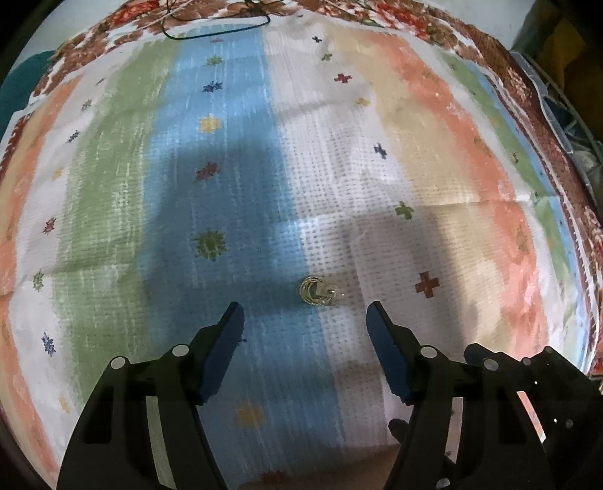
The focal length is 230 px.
the surface at (x=451, y=138) compared to the surface at (x=256, y=307), nearer - the surface at (x=256, y=307)
the surface at (x=464, y=366) compared to the surface at (x=481, y=275), nearer - the surface at (x=464, y=366)
the surface at (x=442, y=175) compared to the surface at (x=330, y=378), nearer - the surface at (x=330, y=378)
the surface at (x=115, y=167) ↔ the surface at (x=451, y=138) distance - 352 mm
the surface at (x=115, y=167) camera distance - 144 mm
Euclidean distance the surface at (x=330, y=378) to the surface at (x=481, y=275) - 159 mm
